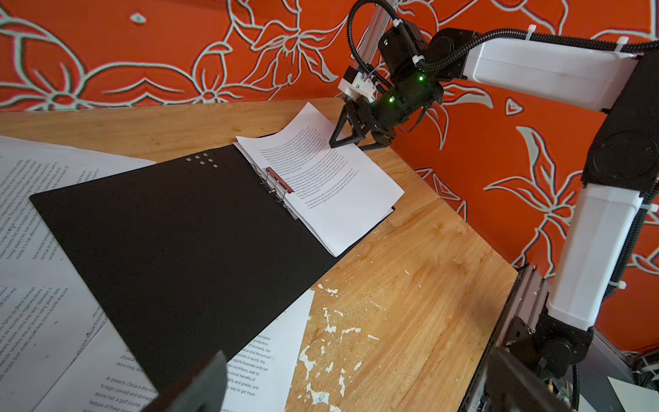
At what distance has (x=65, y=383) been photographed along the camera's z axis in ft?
0.894

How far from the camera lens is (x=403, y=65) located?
441mm

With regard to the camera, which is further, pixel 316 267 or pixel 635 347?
pixel 635 347

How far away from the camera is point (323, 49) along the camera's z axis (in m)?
0.746

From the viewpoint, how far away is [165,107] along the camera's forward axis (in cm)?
56.2

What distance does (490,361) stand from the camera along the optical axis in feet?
0.283

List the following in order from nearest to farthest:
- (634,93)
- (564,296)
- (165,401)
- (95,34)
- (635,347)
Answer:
(165,401) → (634,93) → (564,296) → (95,34) → (635,347)

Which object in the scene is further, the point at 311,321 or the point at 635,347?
the point at 635,347

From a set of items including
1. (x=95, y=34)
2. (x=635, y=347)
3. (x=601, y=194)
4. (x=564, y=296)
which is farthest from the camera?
(x=635, y=347)

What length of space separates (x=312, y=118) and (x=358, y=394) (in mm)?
595

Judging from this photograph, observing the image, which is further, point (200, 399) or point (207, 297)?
point (207, 297)

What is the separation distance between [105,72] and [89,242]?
0.304 m

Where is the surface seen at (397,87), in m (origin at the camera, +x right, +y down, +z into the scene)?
(0.121, -0.192, 0.458)

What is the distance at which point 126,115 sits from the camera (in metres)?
0.512

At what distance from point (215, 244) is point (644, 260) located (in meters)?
0.841

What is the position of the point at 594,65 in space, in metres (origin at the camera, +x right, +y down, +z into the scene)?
(0.299, -0.148, 0.274)

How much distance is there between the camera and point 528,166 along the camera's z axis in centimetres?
61.3

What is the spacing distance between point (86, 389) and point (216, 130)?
0.425 m

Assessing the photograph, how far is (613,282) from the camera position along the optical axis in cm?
31.3

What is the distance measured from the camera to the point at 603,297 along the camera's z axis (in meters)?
0.324

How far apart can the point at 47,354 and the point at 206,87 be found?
19.96 inches

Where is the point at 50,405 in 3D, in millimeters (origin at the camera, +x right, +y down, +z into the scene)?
(-245, 166, 261)

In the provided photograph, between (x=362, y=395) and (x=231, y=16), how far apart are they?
2.171ft
